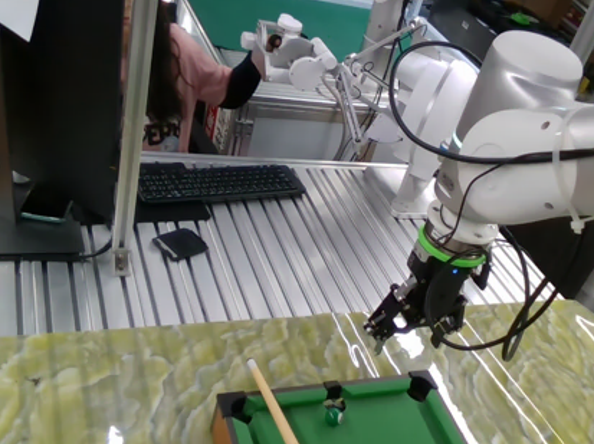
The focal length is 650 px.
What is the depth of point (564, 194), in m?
0.508
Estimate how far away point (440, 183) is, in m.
0.757
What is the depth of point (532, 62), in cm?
62.9
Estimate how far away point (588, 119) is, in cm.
49.1
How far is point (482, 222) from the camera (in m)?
0.745
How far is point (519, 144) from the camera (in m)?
0.527
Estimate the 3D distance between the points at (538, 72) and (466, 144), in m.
0.120
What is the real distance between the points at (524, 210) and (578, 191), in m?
0.054
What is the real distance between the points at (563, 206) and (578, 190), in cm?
2.3
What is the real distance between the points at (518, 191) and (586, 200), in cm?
5.7
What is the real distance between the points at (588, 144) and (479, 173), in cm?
10.3
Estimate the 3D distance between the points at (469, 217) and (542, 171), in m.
0.230
